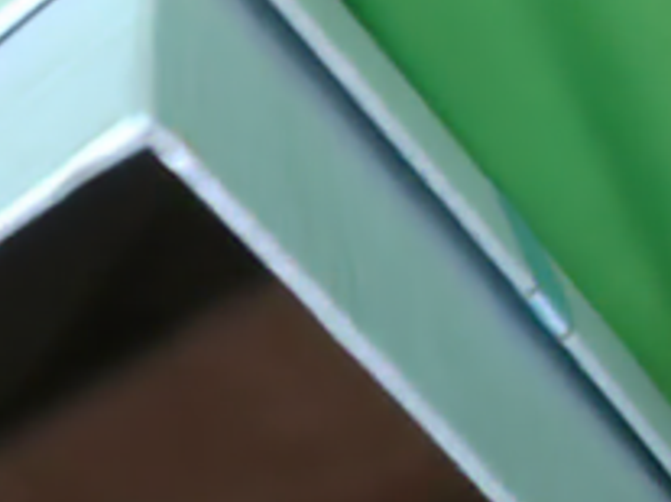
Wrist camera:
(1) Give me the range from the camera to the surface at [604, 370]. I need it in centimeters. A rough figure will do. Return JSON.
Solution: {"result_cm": 20}
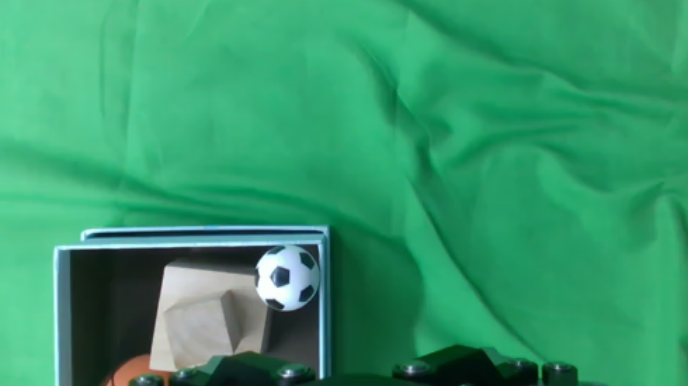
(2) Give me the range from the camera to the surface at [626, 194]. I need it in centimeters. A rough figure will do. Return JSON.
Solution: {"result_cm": 42}
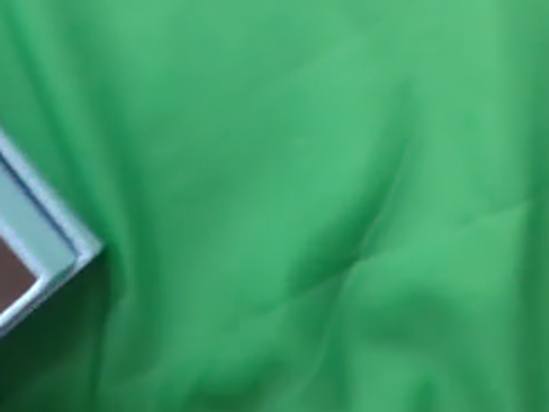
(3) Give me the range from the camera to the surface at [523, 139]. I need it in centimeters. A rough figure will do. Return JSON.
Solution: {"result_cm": 33}
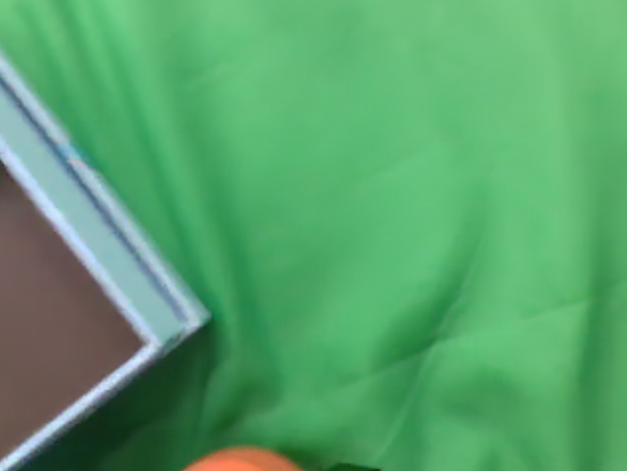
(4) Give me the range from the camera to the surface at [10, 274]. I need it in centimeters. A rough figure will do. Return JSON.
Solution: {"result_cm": 32}
